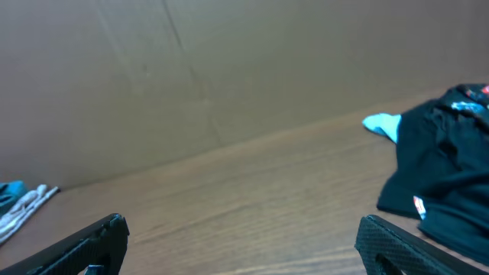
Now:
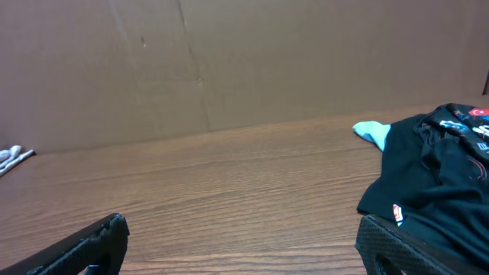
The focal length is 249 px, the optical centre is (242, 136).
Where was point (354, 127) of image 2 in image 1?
[364, 122]
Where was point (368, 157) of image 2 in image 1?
[382, 151]
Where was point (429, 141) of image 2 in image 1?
[443, 127]
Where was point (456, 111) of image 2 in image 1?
[468, 91]
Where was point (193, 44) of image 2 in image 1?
[193, 66]
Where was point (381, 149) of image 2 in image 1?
[394, 141]
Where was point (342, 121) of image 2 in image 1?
[351, 118]
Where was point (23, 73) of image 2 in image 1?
[41, 117]
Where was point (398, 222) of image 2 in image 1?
[421, 215]
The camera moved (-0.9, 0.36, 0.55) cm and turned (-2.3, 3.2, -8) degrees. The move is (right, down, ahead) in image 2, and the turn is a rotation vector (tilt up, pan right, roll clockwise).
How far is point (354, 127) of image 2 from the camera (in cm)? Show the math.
In image 1: (364, 122)
Lens distortion: small
With the camera's turn undone = (364, 122) rotated by (2.3, -3.2, 8) degrees = (349, 128)
Shift in x = 349 - 354 = -5 px, too small to triangulate
Depth by eye ~ 51.7 cm
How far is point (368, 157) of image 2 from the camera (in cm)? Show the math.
In image 1: (382, 151)
Lens distortion: small
With the camera's turn undone = (382, 151) rotated by (2.3, -3.2, 8) degrees = (361, 158)
Shift in x = 361 - 368 = -7 px, too small to triangulate
Depth by eye ~ 43.3 cm
